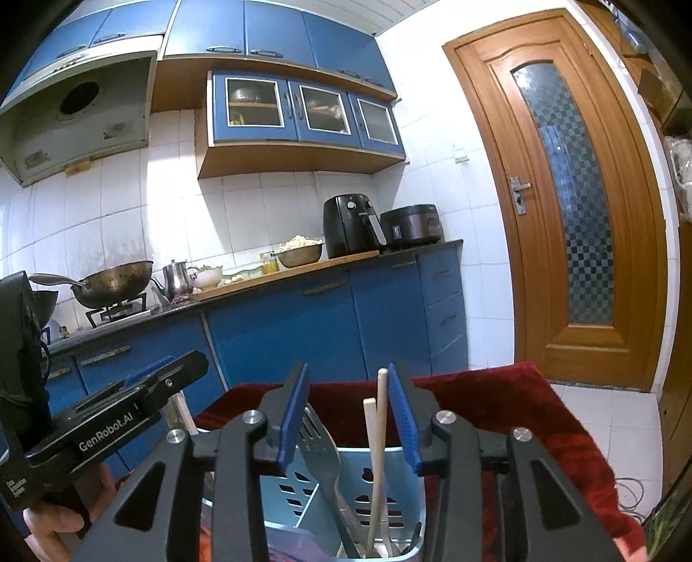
- What's the 3D distance the metal fork at (322, 445) to the spot at pixel (380, 163)?
- approximately 154.5 centimeters
- From the viewpoint of this shot, is the metal fork at (322, 445) under 20 centimeters away? (yes/no)
- yes
- How far back from the spot at pixel (357, 424) is the spot at pixel (539, 152) along the optical axis?
- approximately 49.8 centimeters
- Is it the case that the spot at pixel (402, 473) is closer to the camera than the spot at pixel (453, 253)? (yes/no)
- yes
- Depth to the spot at pixel (380, 163), please.
- approximately 139.0 centimeters
- How far is the spot at pixel (426, 136) from where the picture was taken?
- approximately 123.2 centimeters
- How far is the spot at pixel (544, 142) from me, looking through this camera?
- approximately 78.5 centimeters
- In three-dimensional space, how far apart are the spot at pixel (539, 152) and the spot at pixel (357, 424)?
- approximately 129.4 centimeters
